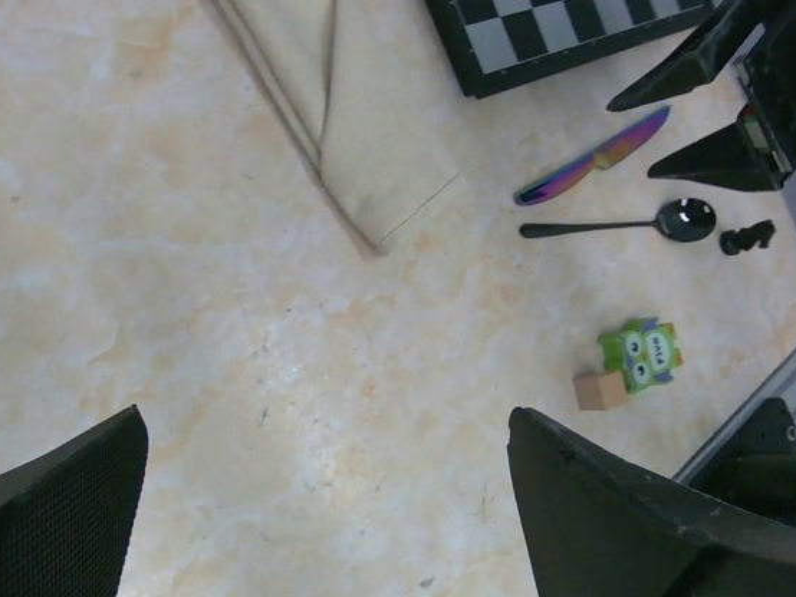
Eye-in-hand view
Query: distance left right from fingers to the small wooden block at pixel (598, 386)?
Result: 19.9 cm to the right
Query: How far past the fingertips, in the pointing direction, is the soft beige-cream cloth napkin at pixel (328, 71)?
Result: around 30.3 cm
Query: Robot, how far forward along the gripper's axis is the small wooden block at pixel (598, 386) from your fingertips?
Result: around 18.9 cm
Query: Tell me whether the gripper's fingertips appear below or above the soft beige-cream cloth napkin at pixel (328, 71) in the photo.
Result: below
